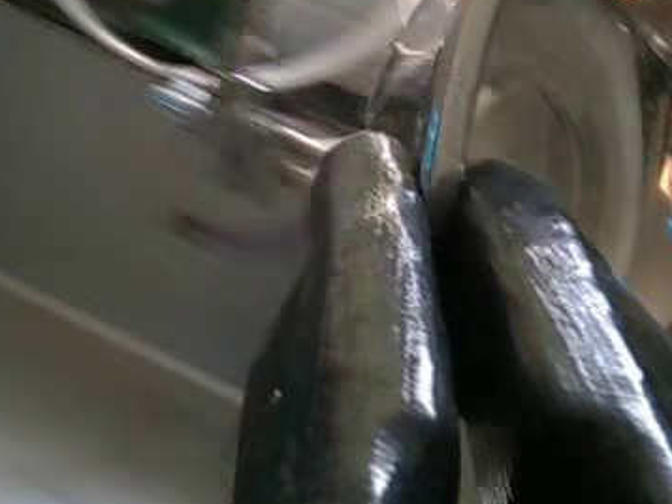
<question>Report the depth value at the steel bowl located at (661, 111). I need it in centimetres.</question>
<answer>About 17.5 cm</answer>
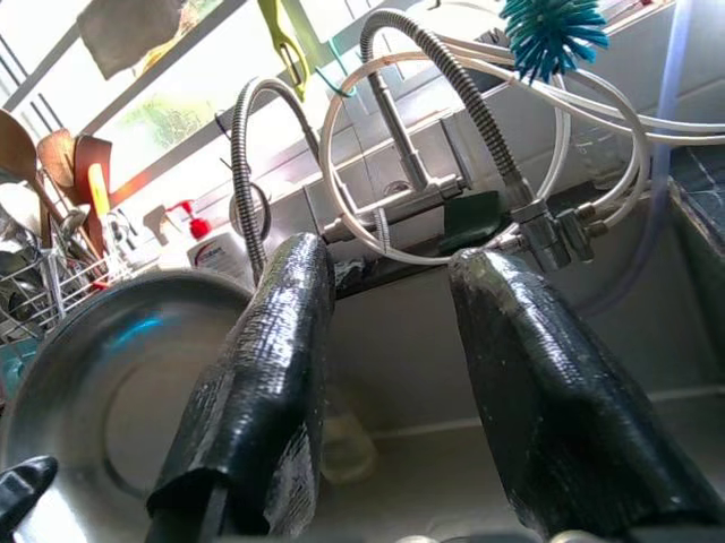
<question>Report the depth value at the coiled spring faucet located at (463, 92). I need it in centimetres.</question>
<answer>About 31.9 cm</answer>
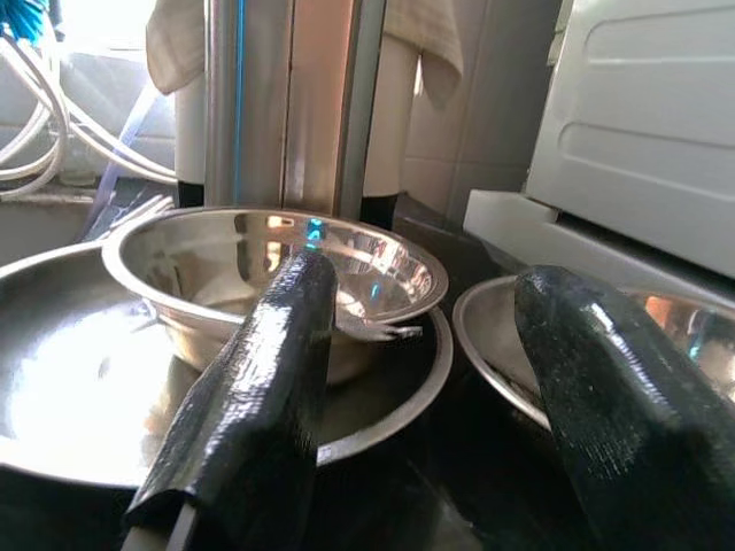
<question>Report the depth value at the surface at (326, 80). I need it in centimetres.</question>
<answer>About 28.3 cm</answer>
